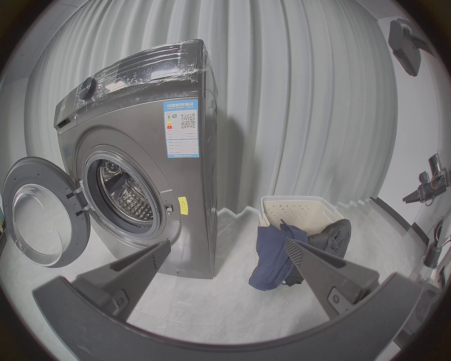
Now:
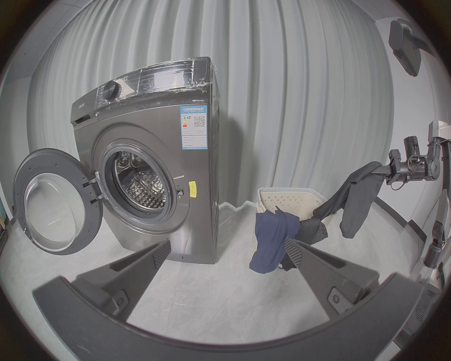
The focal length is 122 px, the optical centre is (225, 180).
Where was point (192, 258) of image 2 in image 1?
[188, 273]
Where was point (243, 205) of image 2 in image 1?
[244, 210]
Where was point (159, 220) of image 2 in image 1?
[148, 236]
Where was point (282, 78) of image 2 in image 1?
[286, 74]
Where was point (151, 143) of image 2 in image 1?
[132, 150]
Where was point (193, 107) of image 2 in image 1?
[180, 102]
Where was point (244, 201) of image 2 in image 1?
[244, 206]
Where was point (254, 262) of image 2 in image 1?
[255, 279]
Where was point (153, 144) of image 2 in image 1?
[134, 151]
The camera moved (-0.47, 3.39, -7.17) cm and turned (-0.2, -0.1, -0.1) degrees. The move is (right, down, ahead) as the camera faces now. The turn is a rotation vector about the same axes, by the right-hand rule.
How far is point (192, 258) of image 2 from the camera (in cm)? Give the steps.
In image 1: (188, 273)
Lens distortion: too large to triangulate
Depth by eye ≈ 53.6 cm
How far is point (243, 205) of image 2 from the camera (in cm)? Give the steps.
In image 1: (244, 210)
Lens distortion: small
Corrected for the turn = (244, 210) rotated by (0.2, 0.1, 0.1) degrees = (244, 210)
Disparity in y = 210 − 205 = 5 px, too small to triangulate
Depth by eye ≈ 107.5 cm
